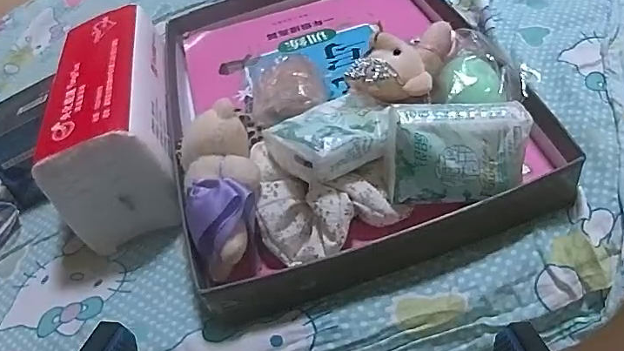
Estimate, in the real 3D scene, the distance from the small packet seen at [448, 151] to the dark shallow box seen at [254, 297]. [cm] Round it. About 13 centimeters
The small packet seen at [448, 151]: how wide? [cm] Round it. About 5 centimeters
